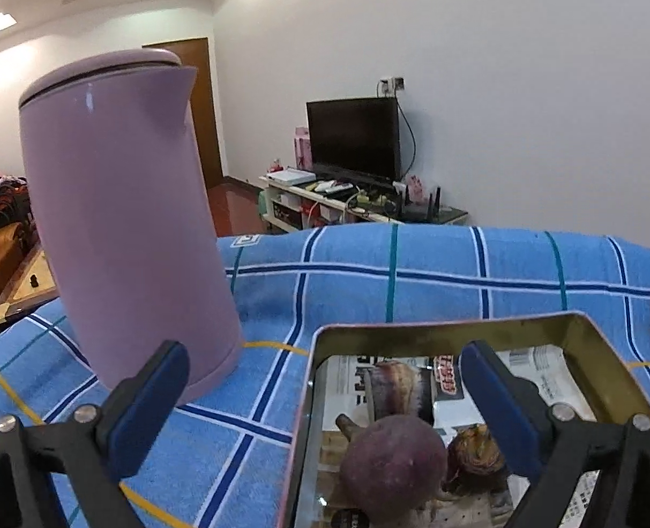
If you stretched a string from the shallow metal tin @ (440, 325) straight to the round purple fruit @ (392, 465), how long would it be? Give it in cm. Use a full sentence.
The round purple fruit @ (392, 465) lies at a distance from the shallow metal tin @ (440, 325) of about 10.5 cm.
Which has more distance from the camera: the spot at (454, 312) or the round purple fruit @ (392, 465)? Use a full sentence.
In this photo, of the round purple fruit @ (392, 465) and the spot at (454, 312), the more distant one is the spot at (454, 312).
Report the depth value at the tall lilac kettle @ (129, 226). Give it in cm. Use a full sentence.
The distance between the lens and the tall lilac kettle @ (129, 226) is 15.7 cm.
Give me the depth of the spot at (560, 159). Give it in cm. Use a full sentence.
Seen from the camera, the spot at (560, 159) lies at a depth of 100.3 cm.
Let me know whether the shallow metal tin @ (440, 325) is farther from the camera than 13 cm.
Yes.
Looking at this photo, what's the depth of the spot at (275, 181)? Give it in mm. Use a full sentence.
In camera coordinates, the spot at (275, 181) has a depth of 2170 mm.
